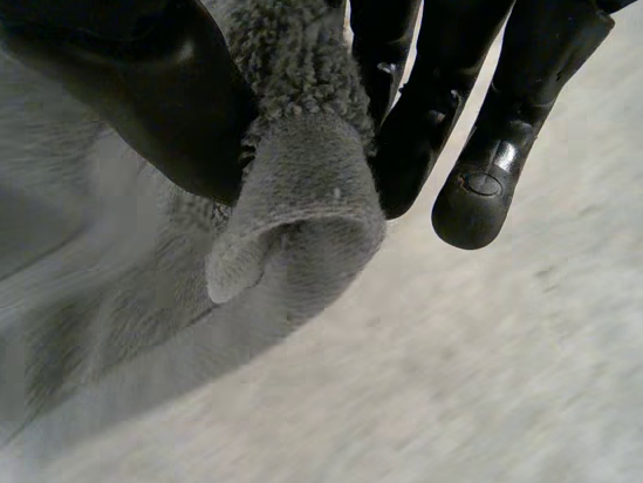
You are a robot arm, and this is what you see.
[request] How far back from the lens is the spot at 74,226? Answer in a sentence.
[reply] Its depth is about 555 millimetres.
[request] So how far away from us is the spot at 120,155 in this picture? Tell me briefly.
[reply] 587 millimetres from the camera.
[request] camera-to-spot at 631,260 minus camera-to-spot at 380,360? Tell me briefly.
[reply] by 97 millimetres
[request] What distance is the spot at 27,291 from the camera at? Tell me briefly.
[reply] 529 millimetres.
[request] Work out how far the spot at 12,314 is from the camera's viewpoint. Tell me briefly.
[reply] 520 millimetres from the camera.
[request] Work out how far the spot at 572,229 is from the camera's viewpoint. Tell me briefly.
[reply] Somewhere near 667 millimetres.
